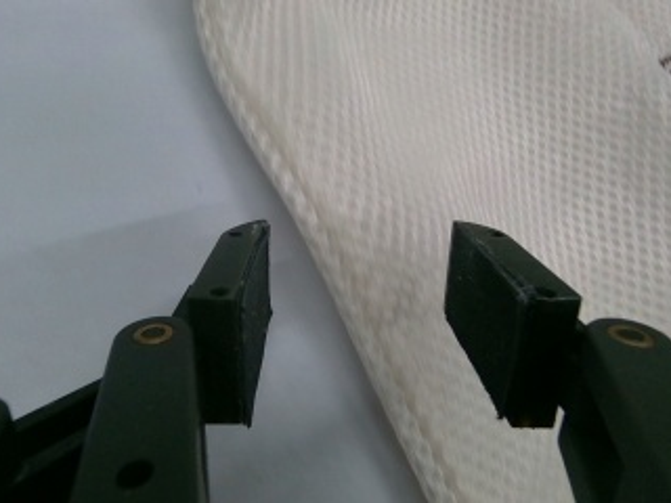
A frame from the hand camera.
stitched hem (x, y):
column 332, row 263
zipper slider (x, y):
not in frame
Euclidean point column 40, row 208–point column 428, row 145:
11.7 cm
